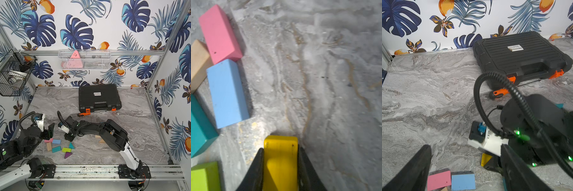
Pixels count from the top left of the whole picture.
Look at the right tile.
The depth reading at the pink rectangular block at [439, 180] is 0.277 m.
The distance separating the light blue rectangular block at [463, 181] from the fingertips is 0.244 m.
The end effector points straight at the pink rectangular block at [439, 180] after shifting 0.069 m left and 0.232 m down.
